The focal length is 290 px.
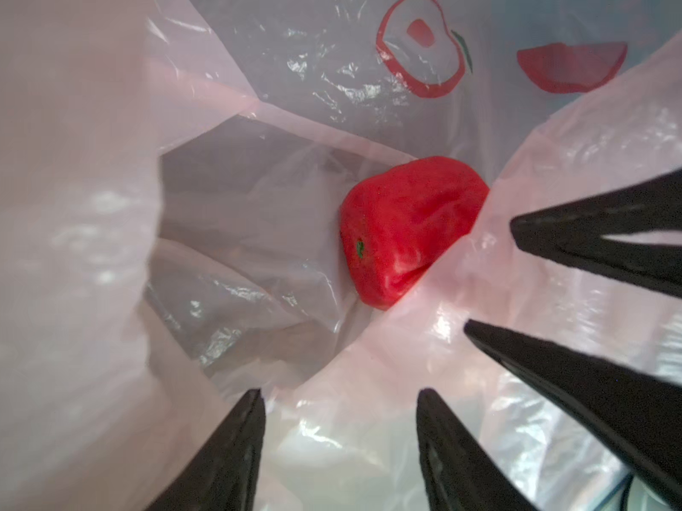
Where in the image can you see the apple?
(409, 230)

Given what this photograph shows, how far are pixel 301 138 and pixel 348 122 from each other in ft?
0.095

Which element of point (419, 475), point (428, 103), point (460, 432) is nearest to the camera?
point (460, 432)

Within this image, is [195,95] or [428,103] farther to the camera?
[428,103]

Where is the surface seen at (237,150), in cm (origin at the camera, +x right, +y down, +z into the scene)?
(-5.1, -4.8, 13.7)

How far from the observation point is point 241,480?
3.09 inches

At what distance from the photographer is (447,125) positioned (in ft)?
0.612

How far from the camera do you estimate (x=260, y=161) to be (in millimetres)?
141

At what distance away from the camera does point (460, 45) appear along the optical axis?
0.628 ft

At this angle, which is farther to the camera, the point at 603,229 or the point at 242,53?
the point at 242,53

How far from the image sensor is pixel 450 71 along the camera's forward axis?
18.8 centimetres

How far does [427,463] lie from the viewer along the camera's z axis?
87 millimetres

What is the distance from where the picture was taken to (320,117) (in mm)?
152

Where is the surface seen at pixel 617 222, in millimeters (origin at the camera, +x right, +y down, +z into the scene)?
(69, -8, 73)

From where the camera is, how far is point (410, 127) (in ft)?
0.575

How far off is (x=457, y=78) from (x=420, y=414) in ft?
0.633

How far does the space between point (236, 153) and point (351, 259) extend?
7.3 centimetres

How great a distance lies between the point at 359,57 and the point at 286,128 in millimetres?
60
